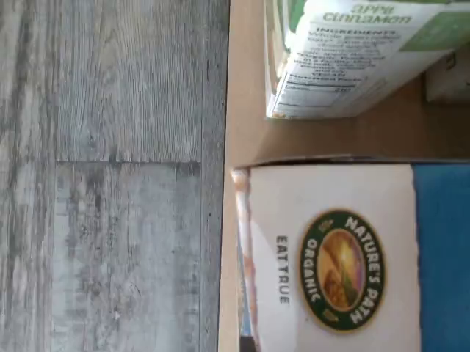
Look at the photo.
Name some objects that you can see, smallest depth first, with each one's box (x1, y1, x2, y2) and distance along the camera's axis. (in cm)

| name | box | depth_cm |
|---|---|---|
| white and blue box | [232, 160, 470, 352] | 11.1 |
| white and green box | [265, 0, 470, 118] | 17.0 |
| brown cardboard box | [219, 0, 470, 352] | 31.2 |

